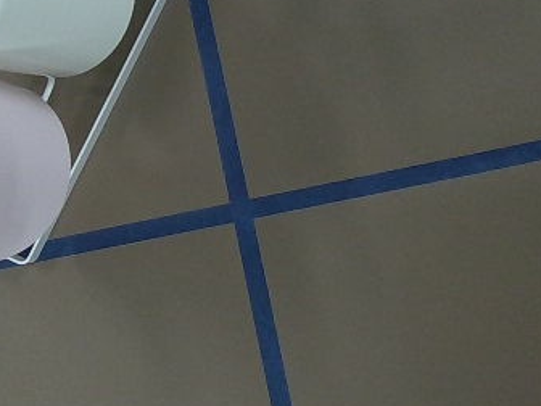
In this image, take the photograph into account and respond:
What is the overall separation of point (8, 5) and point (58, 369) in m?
0.21

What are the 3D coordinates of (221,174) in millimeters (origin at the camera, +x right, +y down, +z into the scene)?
(-25, -14, 385)

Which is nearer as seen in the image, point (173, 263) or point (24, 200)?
point (24, 200)

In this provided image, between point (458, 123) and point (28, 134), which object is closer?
point (28, 134)

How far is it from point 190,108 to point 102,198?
0.07m

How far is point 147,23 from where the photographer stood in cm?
37.5

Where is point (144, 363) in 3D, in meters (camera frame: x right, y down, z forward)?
(-0.064, 0.081, 0.382)

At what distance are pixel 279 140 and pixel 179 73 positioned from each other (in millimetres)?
63

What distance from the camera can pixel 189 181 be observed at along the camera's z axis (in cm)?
38.5

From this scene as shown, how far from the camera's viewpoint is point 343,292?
38.5cm

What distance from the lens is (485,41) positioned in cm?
38.8

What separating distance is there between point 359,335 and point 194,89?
15.0 centimetres

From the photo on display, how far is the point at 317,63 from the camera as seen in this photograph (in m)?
0.39

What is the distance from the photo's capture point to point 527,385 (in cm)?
38.5

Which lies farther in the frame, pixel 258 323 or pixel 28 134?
pixel 258 323

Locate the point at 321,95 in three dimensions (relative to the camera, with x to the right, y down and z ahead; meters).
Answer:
(0.026, -0.055, 0.387)

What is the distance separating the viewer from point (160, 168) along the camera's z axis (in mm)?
384

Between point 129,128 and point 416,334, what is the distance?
0.582ft

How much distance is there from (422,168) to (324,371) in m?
0.11

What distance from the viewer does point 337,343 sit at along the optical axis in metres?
0.38

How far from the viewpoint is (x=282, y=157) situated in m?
0.39
